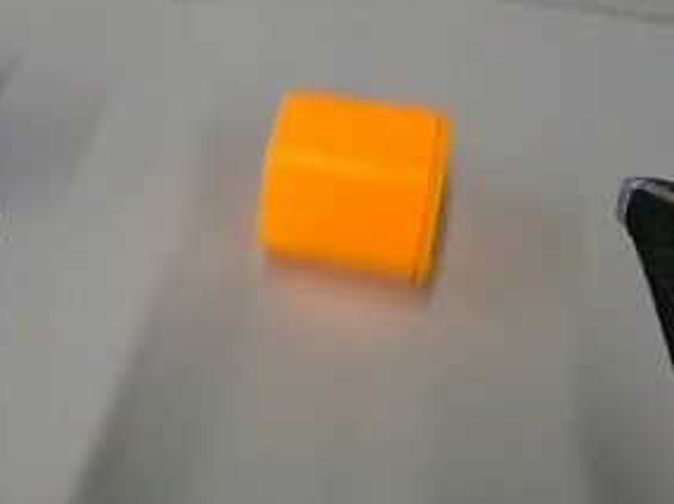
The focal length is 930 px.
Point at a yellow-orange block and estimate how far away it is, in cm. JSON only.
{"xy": [353, 169], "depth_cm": 16.3}
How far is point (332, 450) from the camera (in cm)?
15.0
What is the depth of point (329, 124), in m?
0.17
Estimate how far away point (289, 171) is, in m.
0.17
